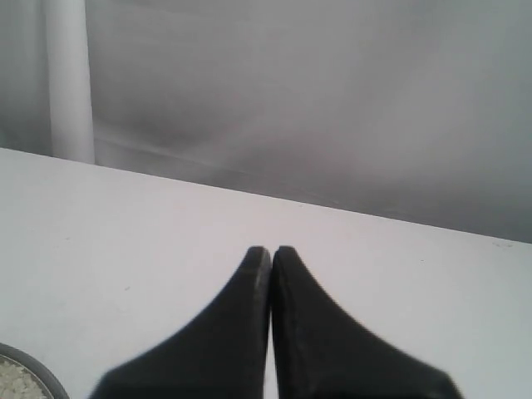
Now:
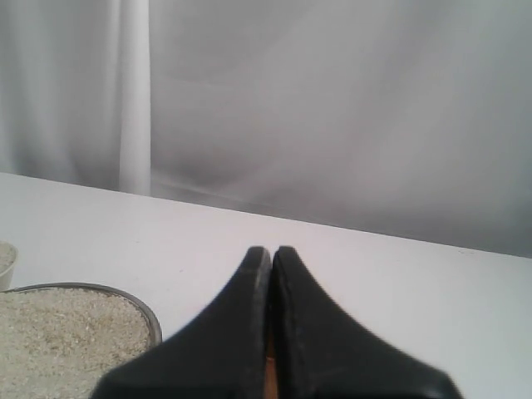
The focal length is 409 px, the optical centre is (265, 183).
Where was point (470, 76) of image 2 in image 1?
[522, 14]
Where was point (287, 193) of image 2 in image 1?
[269, 159]
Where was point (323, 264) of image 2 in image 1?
[325, 270]
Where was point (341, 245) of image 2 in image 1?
[344, 237]
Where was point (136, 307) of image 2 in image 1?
[42, 388]
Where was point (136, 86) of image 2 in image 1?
[64, 10]
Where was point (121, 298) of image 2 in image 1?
[20, 368]
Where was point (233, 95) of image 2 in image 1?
[200, 27]
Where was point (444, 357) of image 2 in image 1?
out of view
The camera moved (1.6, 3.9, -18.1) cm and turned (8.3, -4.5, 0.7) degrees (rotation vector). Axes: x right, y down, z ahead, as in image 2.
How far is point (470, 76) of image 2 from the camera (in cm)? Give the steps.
Match in image 1: (522, 14)
Lens distortion: small
Corrected for the turn = (522, 14) rotated by (-8.3, 4.5, -0.7) degrees = (553, 70)
Shift in x = 553 - 470 = 83 px
Pixels from centre = 553 - 265 = 288 px
Depth = (focal length × move right - pixels from centre × move ahead) / shift = (409 × 1.6 - 288 × (-18.1)) / 83 = (654.4 - (-5212.8)) / 83 = 5867.2 / 83 = 70.7 cm
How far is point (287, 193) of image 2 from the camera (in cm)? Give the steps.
Match in image 1: (269, 159)
Lens distortion: small
Corrected for the turn = (269, 159) rotated by (-8.3, 4.5, -0.7) degrees = (301, 218)
Shift in y = 218 - 193 = 25 px
Pixels from centre = 218 - 183 = 35 px
Depth = (focal length × move down - pixels from centre × move ahead) / shift = (409 × 3.9 - 35 × (-18.1)) / 25 = (1595.1 - (-633.5)) / 25 = 2228.6 / 25 = 89.1 cm
